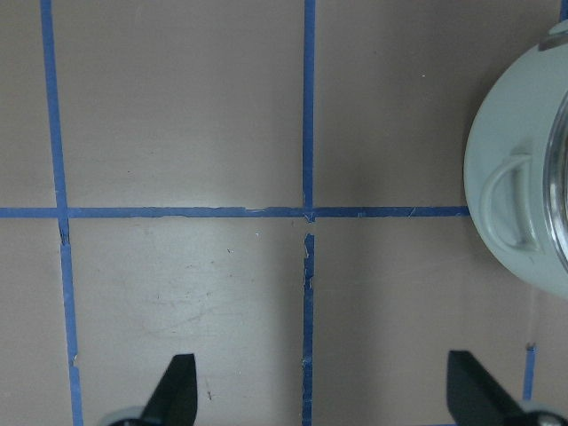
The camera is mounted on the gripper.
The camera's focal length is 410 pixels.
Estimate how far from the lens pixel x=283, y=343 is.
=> 42.5 cm
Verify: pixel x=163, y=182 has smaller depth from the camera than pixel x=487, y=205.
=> no
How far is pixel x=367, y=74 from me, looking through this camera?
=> 38.9 cm
